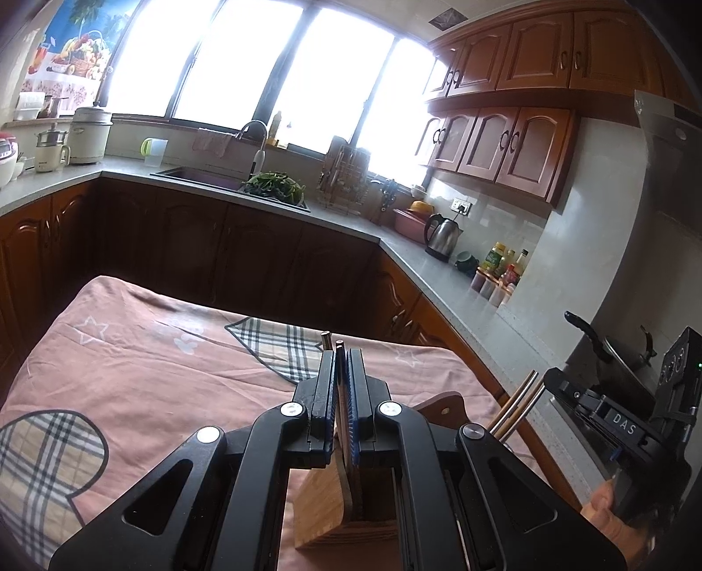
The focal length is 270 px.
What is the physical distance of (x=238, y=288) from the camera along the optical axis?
49.21 inches

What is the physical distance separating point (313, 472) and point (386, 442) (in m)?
0.157

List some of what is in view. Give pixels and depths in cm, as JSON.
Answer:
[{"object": "wooden utensil holder", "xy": [327, 504], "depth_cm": 13.6}, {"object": "kettle", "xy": [442, 233], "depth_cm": 135.7}, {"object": "wooden board", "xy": [442, 407], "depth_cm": 16.9}, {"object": "sink", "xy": [206, 175], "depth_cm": 129.3}, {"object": "pink cloth", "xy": [153, 352], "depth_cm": 30.3}]

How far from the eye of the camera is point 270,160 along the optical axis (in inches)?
58.08

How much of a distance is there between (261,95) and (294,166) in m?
0.604

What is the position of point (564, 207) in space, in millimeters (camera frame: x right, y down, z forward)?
(792, -283, 667)

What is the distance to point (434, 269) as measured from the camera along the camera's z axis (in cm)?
112.8

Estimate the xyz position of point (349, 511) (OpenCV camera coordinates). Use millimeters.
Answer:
(6, 127, 116)

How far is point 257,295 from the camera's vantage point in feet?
4.229

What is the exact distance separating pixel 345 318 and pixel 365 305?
200 mm

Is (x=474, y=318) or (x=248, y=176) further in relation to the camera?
(x=248, y=176)

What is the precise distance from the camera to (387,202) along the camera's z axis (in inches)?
61.38

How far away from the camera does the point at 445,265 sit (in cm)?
129.8

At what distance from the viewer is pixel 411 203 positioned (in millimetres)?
1769

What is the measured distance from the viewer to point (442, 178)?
1771 mm

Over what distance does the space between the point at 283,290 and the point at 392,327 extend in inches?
22.76

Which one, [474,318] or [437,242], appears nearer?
[474,318]

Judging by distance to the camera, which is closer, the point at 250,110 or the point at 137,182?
the point at 137,182
